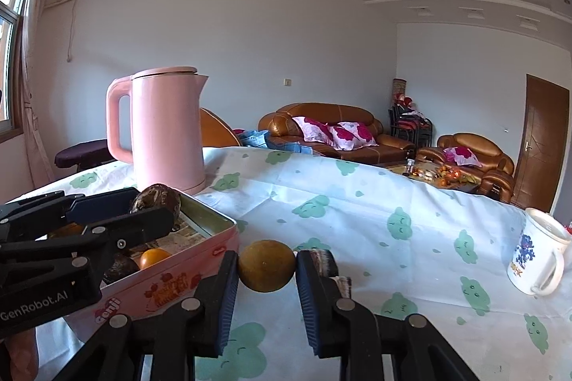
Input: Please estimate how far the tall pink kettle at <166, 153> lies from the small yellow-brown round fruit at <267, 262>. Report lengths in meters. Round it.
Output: 0.34 metres.
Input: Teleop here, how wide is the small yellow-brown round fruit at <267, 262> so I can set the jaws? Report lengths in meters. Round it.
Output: 0.03 metres.
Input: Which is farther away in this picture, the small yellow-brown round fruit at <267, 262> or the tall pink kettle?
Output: The tall pink kettle.
